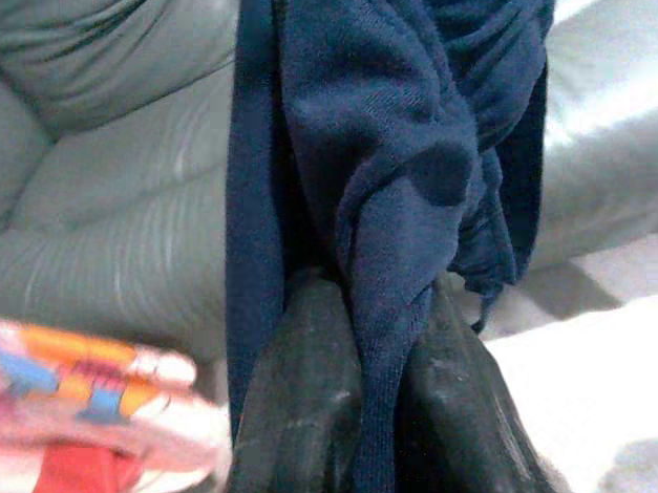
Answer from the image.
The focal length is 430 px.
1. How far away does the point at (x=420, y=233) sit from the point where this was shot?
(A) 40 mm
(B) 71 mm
B
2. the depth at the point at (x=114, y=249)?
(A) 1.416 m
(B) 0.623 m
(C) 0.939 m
B
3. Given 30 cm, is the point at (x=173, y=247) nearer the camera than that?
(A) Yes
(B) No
B
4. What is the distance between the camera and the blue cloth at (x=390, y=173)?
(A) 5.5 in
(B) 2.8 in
B
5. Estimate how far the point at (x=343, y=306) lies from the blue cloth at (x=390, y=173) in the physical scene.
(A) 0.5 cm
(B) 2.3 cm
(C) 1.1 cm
B
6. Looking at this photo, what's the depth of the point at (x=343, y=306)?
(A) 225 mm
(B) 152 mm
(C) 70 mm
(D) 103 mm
C
